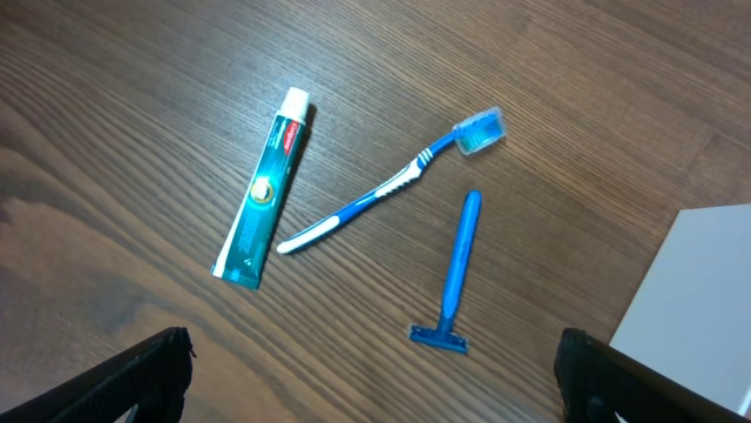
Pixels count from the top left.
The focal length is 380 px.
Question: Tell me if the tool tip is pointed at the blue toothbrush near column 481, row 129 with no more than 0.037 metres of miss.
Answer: No.

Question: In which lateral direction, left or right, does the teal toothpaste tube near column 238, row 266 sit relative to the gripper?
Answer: Left.

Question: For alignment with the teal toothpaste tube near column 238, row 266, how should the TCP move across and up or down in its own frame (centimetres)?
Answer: 9.7 centimetres to the left, 8.1 centimetres down.

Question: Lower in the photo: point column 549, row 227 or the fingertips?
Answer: The fingertips.

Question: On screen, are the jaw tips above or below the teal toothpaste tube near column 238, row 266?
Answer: Below.

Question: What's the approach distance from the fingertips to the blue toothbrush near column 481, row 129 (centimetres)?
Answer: Approx. 20.1 centimetres.

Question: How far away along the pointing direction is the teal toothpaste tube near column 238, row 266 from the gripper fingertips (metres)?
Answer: Approx. 0.155 metres.

